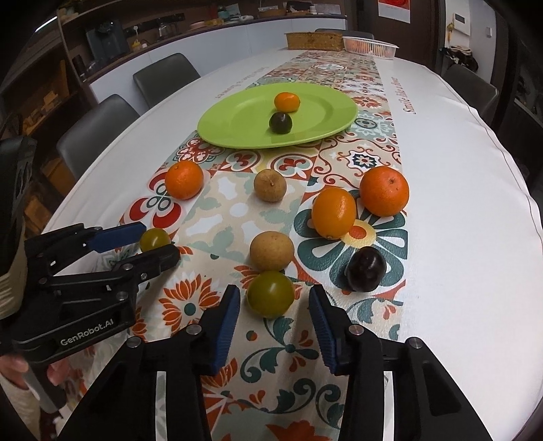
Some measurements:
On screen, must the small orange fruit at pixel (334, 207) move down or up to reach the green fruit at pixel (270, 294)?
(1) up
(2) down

2

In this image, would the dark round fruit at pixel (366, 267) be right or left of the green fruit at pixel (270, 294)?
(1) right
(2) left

1

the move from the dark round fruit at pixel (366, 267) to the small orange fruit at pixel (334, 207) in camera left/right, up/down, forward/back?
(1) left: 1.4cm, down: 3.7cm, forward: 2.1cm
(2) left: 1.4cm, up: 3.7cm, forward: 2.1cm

2

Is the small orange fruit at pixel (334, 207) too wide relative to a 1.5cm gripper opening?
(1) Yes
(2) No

1

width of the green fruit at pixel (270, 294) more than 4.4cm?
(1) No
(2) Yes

1

